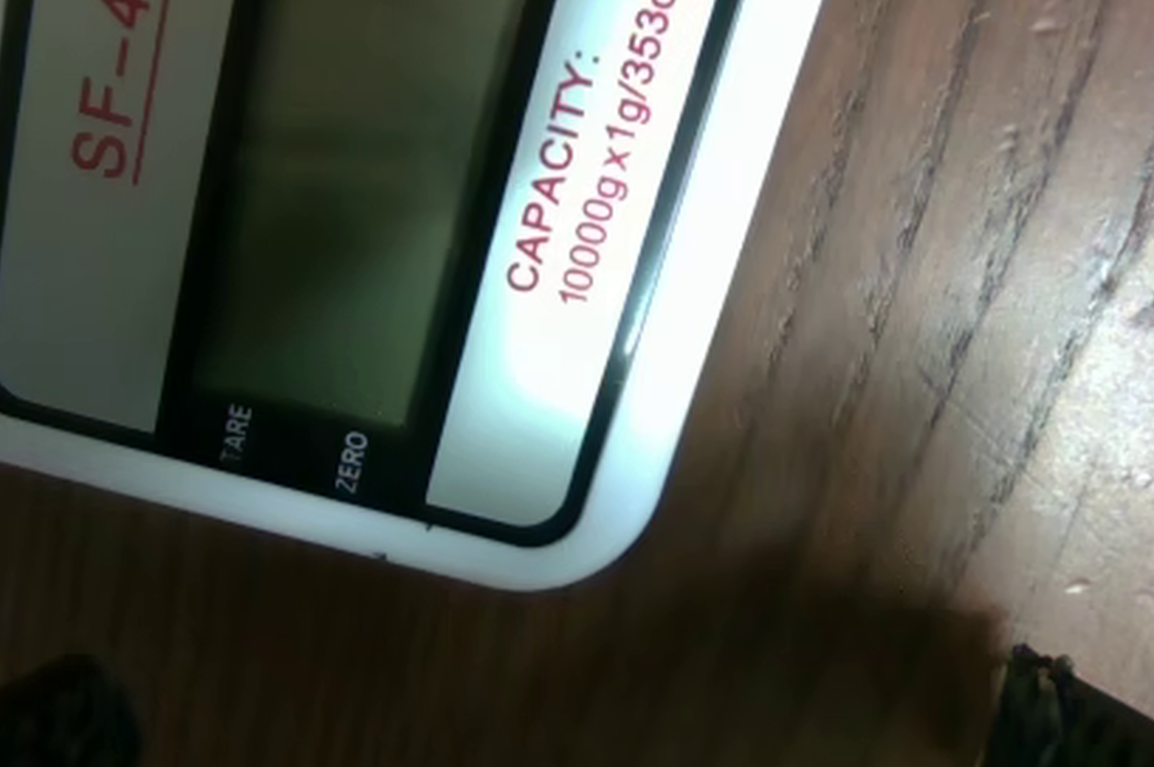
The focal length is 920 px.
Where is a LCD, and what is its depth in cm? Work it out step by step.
Location: (371, 100)
Endpoints: (243, 115), (482, 160)
Apparent size = √((482 - 243)² + (160 - 115)²) = 243 px
Real size ≈ 2.0 cm
Distance = focal length · real size / apparent size = 920 · 2.0 / 243 = 7.6 cm
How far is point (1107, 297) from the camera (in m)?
0.091
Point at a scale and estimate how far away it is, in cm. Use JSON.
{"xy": [207, 193], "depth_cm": 7.7}
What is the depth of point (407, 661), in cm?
10.8
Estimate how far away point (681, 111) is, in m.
0.076
